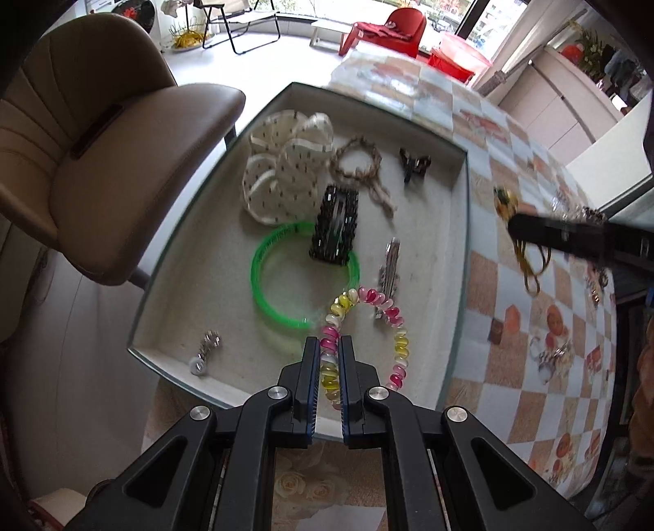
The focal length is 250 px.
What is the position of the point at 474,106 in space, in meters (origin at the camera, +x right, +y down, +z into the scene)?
(0.268, -0.320, 0.327)

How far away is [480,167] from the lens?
27.6cm

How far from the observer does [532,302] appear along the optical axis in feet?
0.754

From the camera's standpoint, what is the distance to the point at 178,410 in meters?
0.141

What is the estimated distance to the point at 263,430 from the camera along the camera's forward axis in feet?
0.198

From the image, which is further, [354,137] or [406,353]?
[354,137]

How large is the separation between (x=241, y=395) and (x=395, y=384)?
0.102 metres

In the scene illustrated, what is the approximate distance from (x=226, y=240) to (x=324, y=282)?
3.28 inches

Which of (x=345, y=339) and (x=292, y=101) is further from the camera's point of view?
(x=292, y=101)

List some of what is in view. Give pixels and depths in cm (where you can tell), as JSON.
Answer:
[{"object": "pink-and-yellow spiral hair tie", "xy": [393, 323]}, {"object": "braided rope bracelet", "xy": [356, 161]}, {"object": "black beaded barrette", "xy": [335, 227], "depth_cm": 17.9}, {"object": "silver clip", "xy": [390, 262], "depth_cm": 19.2}, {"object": "shallow grey tray", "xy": [464, 229], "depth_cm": 19.7}, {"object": "polka-dot scrunchie", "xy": [282, 172], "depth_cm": 16.9}]

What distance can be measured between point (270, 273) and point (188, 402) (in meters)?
0.115

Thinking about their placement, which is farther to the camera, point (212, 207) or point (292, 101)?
point (292, 101)

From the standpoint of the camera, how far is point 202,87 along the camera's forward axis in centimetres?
39.2

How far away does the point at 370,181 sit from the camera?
21.8cm

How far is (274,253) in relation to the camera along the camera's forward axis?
0.185m

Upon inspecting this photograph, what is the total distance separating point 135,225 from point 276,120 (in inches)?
11.30

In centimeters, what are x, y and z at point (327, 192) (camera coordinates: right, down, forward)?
(-0.2, -7.2, 20.0)

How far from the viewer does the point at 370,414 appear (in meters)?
0.073
